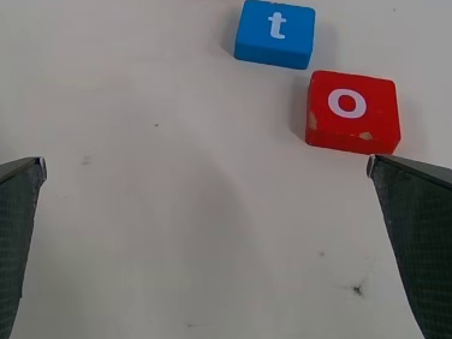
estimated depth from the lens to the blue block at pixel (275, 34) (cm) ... 20.8
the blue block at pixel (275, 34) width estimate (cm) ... 3.3
